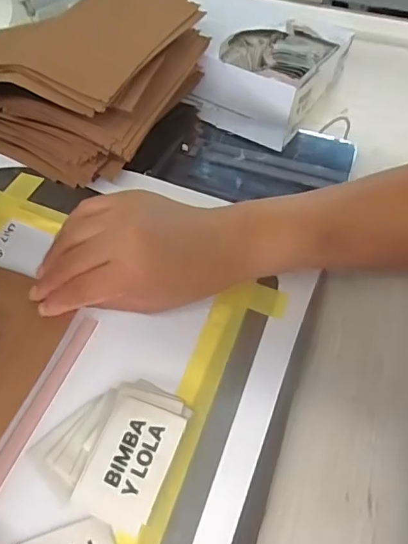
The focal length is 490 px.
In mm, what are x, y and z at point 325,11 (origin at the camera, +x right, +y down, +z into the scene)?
(162, -354, 670)

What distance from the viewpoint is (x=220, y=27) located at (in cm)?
74.5

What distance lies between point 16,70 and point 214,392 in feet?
0.983

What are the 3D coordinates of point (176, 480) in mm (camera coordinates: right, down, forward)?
(-18, 120, 296)

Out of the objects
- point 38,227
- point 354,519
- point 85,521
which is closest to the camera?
point 85,521

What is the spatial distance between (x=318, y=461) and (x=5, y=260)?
0.871 feet

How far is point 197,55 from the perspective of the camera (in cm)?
51.3

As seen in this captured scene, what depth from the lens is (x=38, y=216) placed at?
1.337 ft

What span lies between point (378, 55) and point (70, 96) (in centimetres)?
44.6

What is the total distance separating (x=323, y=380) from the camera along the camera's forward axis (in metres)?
0.370

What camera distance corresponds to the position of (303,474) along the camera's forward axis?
327 mm

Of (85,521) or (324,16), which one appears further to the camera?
(324,16)

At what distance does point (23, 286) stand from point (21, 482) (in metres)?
0.138

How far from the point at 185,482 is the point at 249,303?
0.133 meters

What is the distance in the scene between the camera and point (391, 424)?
0.353 m

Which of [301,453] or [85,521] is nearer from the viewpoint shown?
[85,521]

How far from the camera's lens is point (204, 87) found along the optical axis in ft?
1.773

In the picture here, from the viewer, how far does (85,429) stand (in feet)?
0.992

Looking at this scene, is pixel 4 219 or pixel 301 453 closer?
pixel 301 453

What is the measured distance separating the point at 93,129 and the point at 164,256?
0.523ft

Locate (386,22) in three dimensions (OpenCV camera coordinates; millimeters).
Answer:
(235, -327, 657)

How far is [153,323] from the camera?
361 mm

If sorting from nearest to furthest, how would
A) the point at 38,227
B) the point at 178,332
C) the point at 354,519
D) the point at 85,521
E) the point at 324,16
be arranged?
the point at 85,521, the point at 354,519, the point at 178,332, the point at 38,227, the point at 324,16
